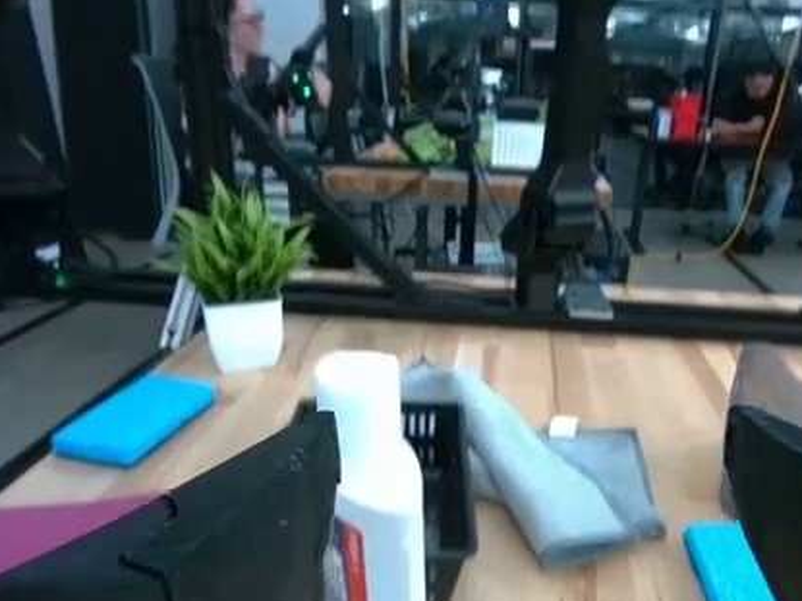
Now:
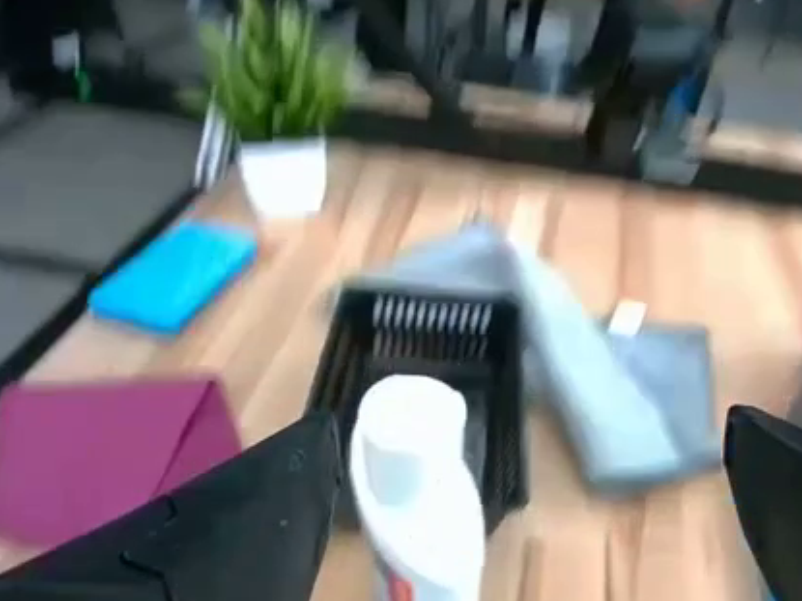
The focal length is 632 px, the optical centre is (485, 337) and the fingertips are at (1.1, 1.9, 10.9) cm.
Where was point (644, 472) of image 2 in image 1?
[593, 538]
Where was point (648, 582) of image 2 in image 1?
out of view
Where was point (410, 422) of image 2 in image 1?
[362, 381]
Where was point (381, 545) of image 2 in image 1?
[336, 498]
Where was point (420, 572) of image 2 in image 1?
[370, 507]
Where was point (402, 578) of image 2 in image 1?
[352, 526]
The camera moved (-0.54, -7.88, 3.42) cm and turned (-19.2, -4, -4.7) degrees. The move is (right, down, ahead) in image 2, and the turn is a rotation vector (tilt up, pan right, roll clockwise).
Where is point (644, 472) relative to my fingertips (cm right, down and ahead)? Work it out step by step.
Same point in image 1: (593, 538)
Lens distortion: small
Without the rotation = (593, 538) rotated by (19.2, 4, 4.7) degrees = (625, 331)
Parallax in y = 331 − 472 = -141 px
Pixels from centre = 331 − 337 = -6 px
Depth = (focal length × move down − pixels from centre × move ahead) ÷ parallax = (632 × (-7.88) − (-6) × 3.42) ÷ (-141) = (-4980.16 − (-20.52)) ÷ (-141) = -4959.64 ÷ (-141) = 35.2 cm
Right of the camera = (x − centre x) × depth ÷ focal length = (644 − 485) × 35.2 ÷ 632 = 8.9 cm
Down from the camera = (y − centre y) × depth ÷ focal length = (472 − 337) × 35.2 ÷ 632 = 7.5 cm
Offset = (right, down, depth) − fingertips = (8.9, 7.5, 35.2) − (1.1, 1.9, 10.9) = (7.8, 5.6, 24.3) cm
Between the fingers? no
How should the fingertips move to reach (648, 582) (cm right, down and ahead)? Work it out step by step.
Same point in image 1: out of view, so can't triangulate
Estimated depth ≈ 32.4 cm
Right of the camera = (x − centre x) × depth ÷ focal length = (648 − 485) × 32.4 ÷ 632 = 8.4 cm
Down from the camera = (y − centre y) × depth ÷ focal length = (582 − 337) × 32.4 ÷ 632 = 12.6 cm
Offset = (right, down, depth) − fingertips = (8.4, 12.6, 32.4) − (1.1, 1.9, 10.9) = (7.3, 10.7, 21.5) cm
Between the fingers? no
